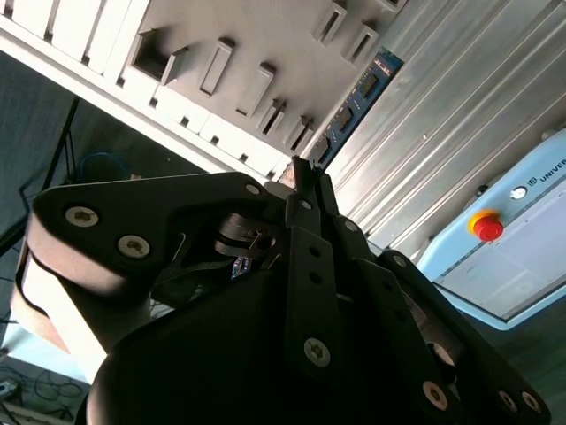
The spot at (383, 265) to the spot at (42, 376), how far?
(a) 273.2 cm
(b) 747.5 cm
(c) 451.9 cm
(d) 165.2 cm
a
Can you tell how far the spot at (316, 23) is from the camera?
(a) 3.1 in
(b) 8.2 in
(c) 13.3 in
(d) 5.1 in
c
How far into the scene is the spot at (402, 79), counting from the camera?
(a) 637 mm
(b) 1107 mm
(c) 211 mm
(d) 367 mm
d
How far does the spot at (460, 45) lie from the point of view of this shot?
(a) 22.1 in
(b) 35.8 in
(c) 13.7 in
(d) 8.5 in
c
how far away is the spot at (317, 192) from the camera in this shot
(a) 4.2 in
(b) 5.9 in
b
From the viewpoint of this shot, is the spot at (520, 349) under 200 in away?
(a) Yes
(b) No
a
